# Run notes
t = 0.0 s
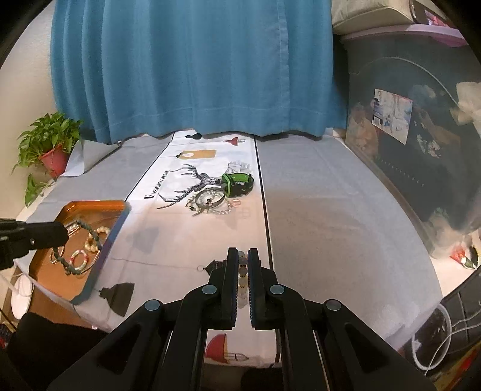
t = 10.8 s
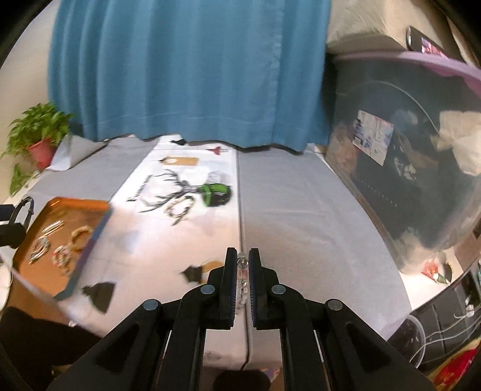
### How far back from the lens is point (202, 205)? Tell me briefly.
Around 0.389 metres.

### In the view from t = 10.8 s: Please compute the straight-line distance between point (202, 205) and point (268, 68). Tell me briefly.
Somewhere around 0.451 metres.

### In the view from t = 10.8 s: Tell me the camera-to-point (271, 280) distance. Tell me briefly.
Point (271, 280) sits about 0.081 metres away.

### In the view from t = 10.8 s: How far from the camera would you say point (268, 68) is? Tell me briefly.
0.454 metres, roughly.

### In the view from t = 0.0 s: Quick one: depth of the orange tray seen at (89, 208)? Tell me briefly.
Estimated at 0.353 metres.

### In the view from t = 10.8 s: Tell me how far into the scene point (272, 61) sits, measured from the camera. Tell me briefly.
0.443 metres.

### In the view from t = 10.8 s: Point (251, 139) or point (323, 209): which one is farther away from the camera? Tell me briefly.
I think point (251, 139).

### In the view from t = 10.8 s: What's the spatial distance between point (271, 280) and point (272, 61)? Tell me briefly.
About 0.602 metres.

